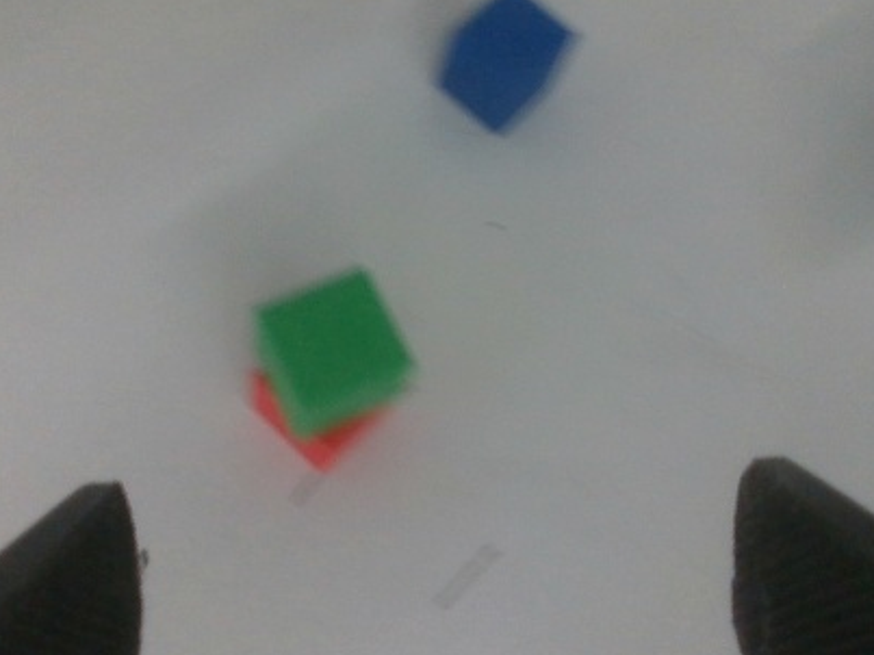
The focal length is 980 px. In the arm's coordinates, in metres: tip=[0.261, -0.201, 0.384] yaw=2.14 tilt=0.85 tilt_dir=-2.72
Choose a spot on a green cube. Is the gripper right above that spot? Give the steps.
Green cube: at (330, 348)
Going straight down, the gripper lands: below the picture
Gap right in the picture ≈ 0.002 m
Gap up in the picture ≈ 0.134 m
Picture right, in the arm's axes = (cos(yaw), sin(yaw)) = (cos(2.14), sin(2.14)) = (-0.539, 0.842)
Picture up, in the arm's axes = (-sin(yaw), cos(yaw)) = (-0.842, -0.539)
Move = gap right × picture right + gap up × picture up = 0.002 × (-0.539, 0.842) + 0.134 × (-0.842, -0.539) = (-0.114, -0.071) m
New position = tip + move = (0.261, -0.201) + (-0.114, -0.071) = (0.147, -0.272) m
Distance to move = √((-0.114)² + (-0.071)²) = 0.134 m
Lined up (within 0.02 m)? 0.134 ≥ 0.02, so no
